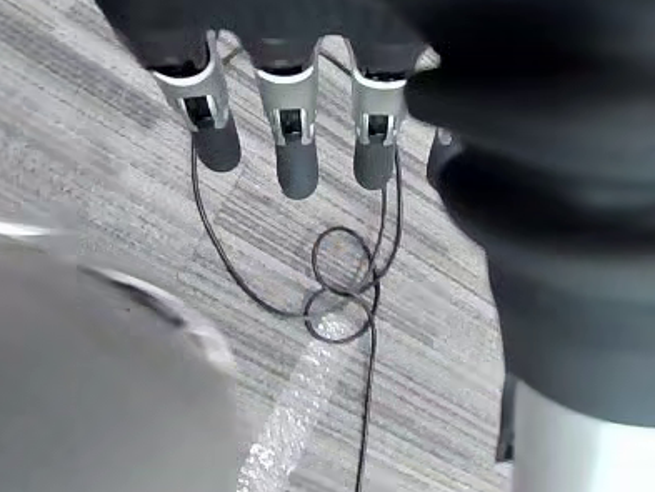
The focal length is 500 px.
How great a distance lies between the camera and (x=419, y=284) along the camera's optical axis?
2.281 ft

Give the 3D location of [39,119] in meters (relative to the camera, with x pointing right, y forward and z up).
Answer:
(-0.303, 0.556, 0.133)

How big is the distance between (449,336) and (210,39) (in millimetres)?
625

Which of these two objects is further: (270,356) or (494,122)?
(270,356)

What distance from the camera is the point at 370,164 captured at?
193 mm

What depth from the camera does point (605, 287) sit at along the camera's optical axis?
65mm

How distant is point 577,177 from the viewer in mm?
62

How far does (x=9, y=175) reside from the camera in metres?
0.538

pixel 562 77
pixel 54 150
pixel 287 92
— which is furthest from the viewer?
pixel 54 150

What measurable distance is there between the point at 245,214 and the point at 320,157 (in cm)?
12.4

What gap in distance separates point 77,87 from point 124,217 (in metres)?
0.149

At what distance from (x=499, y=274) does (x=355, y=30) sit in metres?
0.050

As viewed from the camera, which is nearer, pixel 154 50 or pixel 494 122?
pixel 494 122

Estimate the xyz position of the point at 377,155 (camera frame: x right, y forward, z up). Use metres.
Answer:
(0.018, 0.186, 0.033)

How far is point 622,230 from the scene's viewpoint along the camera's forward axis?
6.3 cm

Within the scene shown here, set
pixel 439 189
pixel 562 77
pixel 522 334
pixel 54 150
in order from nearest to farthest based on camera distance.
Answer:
pixel 562 77 < pixel 522 334 < pixel 439 189 < pixel 54 150

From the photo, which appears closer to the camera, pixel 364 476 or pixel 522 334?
pixel 522 334

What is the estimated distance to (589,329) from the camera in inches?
2.79

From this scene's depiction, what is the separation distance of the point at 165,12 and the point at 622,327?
9.8 centimetres

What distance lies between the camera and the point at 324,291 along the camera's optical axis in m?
0.656

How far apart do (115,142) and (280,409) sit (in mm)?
364

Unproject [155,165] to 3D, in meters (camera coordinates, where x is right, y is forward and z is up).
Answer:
(-0.196, 0.593, 0.091)

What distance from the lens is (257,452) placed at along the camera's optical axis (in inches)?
24.14
